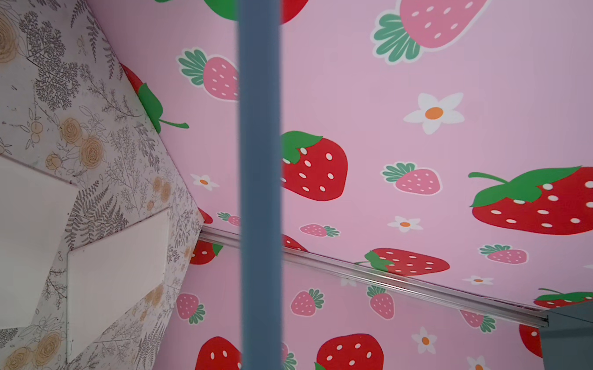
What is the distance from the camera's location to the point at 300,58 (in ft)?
1.10

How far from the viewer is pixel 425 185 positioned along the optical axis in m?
0.48

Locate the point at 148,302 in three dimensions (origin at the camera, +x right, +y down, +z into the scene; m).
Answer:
(-0.302, 0.226, 0.566)

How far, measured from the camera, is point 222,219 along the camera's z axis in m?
0.76

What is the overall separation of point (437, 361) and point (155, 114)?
2.699ft

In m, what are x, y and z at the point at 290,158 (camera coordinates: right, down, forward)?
(-0.013, -0.038, 0.488)

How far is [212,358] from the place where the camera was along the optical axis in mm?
705

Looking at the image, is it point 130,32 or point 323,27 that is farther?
point 130,32

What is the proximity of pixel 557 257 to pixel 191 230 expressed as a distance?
29.38 inches

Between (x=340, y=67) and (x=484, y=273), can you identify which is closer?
(x=340, y=67)

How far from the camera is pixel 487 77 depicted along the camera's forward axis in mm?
317

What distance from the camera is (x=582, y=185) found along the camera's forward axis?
40.9 cm

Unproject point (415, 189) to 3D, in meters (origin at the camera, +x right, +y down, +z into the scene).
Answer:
(0.187, 0.008, 0.490)

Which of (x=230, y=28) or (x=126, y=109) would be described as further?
(x=126, y=109)

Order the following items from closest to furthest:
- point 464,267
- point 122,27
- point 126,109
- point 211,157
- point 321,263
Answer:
point 122,27 < point 126,109 < point 211,157 < point 464,267 < point 321,263

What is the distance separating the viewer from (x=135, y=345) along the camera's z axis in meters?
0.54

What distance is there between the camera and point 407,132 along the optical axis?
1.301 feet

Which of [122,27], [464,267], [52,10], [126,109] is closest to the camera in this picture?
[52,10]

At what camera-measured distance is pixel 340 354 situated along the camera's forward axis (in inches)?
28.64

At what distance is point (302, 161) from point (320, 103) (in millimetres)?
121

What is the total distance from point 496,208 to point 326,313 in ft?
1.51

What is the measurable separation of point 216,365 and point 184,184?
432 millimetres

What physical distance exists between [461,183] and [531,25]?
0.23 m
